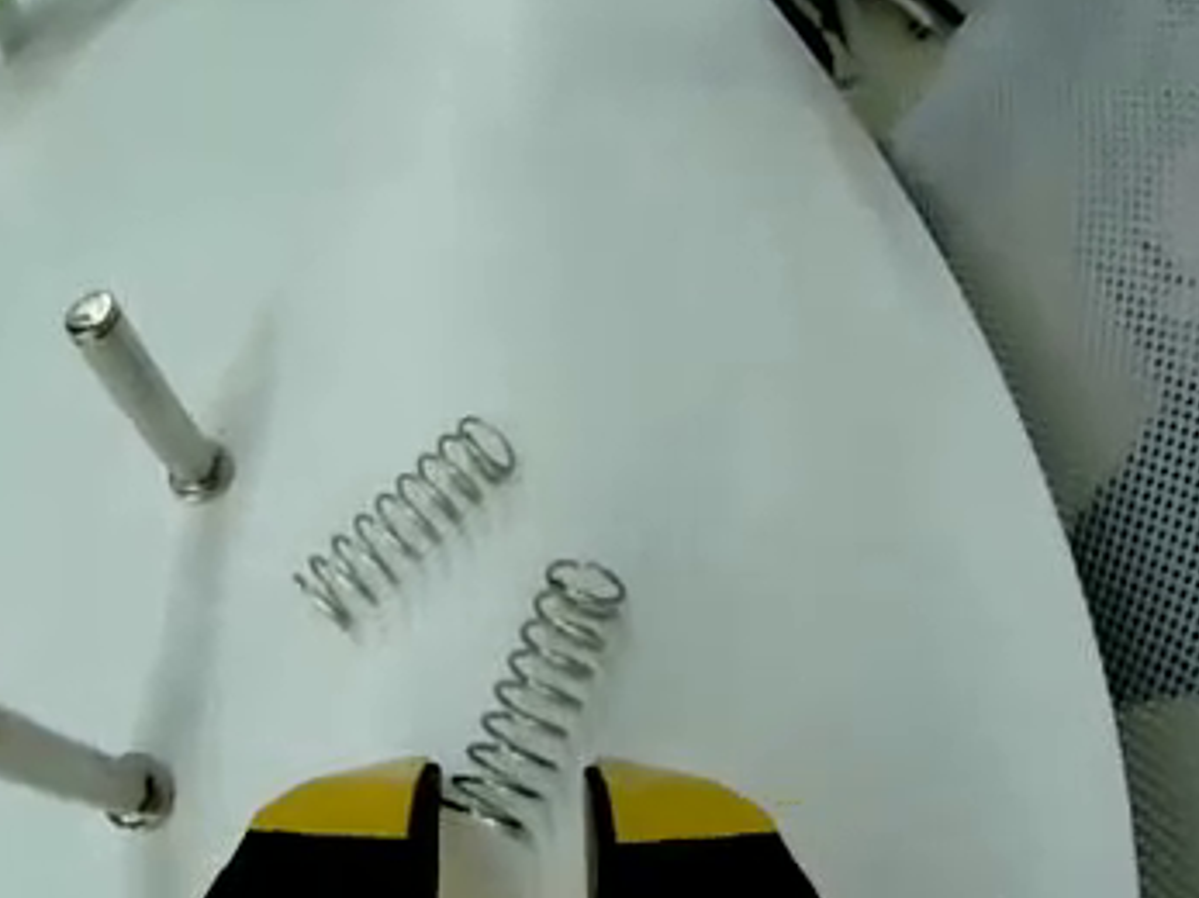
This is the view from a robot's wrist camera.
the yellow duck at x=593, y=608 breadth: No yellow duck in this image.
the thin steel coil spring at x=537, y=685 camera range: 13.5 centimeters.
